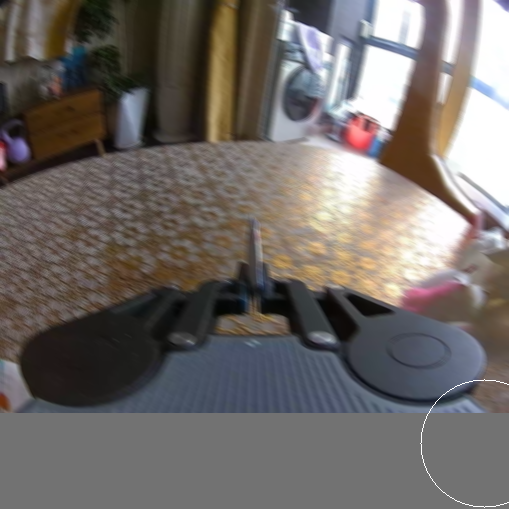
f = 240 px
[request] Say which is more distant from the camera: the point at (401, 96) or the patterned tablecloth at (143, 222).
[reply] The point at (401, 96)
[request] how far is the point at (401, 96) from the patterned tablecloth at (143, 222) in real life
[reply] 258.3 centimetres
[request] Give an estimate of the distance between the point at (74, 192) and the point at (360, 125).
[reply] 228.2 centimetres
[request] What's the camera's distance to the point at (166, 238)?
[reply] 24.2 centimetres
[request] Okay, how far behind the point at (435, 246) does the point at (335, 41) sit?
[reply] 131.5 centimetres
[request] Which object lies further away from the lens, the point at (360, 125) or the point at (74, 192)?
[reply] The point at (360, 125)
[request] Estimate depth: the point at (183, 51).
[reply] 113.6 centimetres
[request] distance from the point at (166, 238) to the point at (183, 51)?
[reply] 135.8 centimetres
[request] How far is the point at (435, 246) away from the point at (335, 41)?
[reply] 207.8 centimetres
